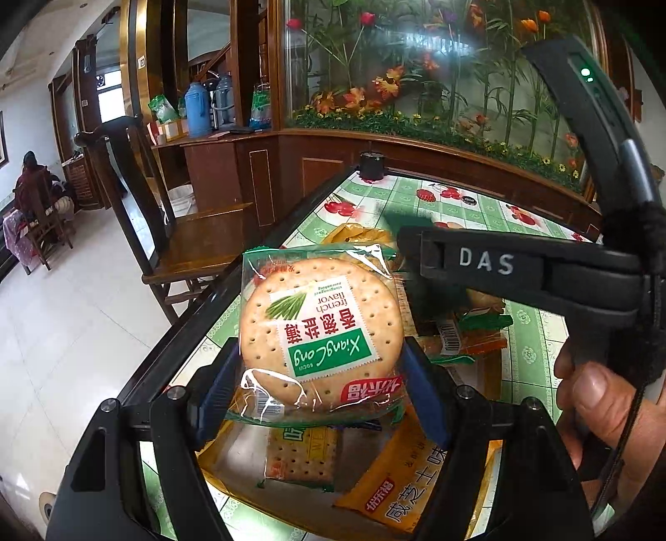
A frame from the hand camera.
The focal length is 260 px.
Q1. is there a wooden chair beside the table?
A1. Yes, a dark wooden chair is next to the table.

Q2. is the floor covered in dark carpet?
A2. No, it's pale shiny tile.

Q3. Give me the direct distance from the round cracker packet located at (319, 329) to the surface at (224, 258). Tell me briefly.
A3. Roughly 29.3 in in a straight line.

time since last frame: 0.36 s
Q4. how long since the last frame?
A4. 0.36 s

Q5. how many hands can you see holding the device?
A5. One hand is visible, at the right edge.

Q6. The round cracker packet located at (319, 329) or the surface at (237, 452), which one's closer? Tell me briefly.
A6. The round cracker packet located at (319, 329), by the look of it.

